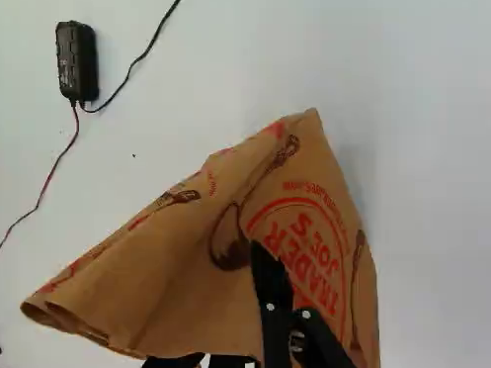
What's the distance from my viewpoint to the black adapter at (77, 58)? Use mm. Approx. 574 mm.
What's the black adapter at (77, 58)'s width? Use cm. Approx. 9.4 cm.
